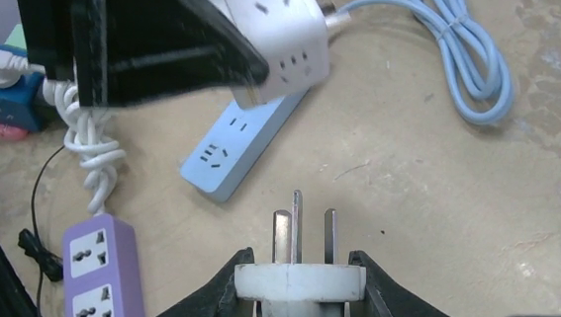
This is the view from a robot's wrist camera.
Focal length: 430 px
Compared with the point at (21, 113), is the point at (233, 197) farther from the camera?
no
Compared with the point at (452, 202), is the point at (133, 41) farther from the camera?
no
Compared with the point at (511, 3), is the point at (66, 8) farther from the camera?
no
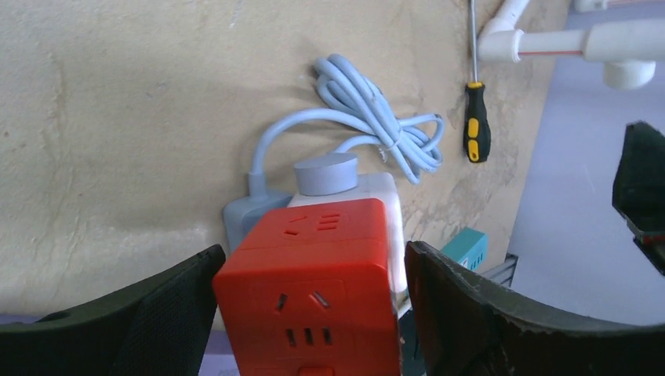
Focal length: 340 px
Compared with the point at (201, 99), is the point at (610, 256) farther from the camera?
yes
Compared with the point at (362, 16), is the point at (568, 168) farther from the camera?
yes
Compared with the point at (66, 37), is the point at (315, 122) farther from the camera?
yes
